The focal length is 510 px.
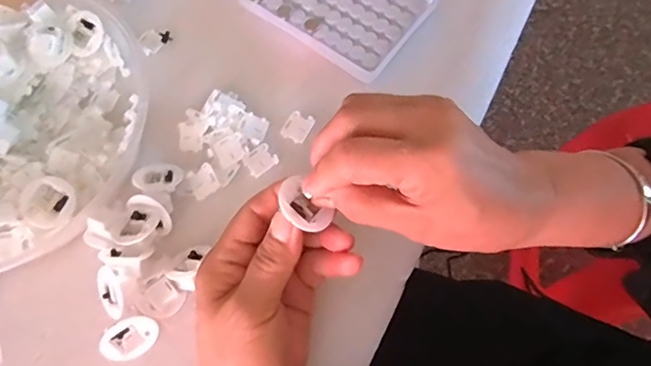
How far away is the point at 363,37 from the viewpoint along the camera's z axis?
0.390 meters

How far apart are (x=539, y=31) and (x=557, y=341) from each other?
100.9 centimetres

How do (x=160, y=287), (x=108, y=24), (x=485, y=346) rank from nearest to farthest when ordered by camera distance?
(x=160, y=287) → (x=108, y=24) → (x=485, y=346)

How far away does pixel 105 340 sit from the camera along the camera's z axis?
0.302m

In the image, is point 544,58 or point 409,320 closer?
point 409,320

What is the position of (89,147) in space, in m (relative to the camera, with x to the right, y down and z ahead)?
(-0.163, -0.024, 0.355)

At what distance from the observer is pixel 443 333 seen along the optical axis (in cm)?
45.9

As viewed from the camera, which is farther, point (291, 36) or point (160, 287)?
point (291, 36)

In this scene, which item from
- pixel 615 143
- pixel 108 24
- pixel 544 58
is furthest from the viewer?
pixel 544 58

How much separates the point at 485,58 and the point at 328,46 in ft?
0.397

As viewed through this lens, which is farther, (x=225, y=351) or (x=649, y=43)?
(x=649, y=43)

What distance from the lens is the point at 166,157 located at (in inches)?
14.77

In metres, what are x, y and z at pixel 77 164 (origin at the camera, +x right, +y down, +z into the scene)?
(-0.168, -0.013, 0.349)

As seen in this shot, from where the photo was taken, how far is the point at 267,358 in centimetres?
26.1

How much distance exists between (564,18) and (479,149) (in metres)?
1.206

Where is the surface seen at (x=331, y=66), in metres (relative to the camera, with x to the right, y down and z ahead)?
(0.005, -0.087, 0.381)

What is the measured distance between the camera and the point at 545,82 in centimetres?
117.4

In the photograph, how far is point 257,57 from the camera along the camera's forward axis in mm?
396

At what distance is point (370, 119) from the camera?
242 mm

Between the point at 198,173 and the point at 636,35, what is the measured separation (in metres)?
1.251

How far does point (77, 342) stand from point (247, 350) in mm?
138

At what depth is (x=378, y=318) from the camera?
0.328m

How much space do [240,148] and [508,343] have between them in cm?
28.7
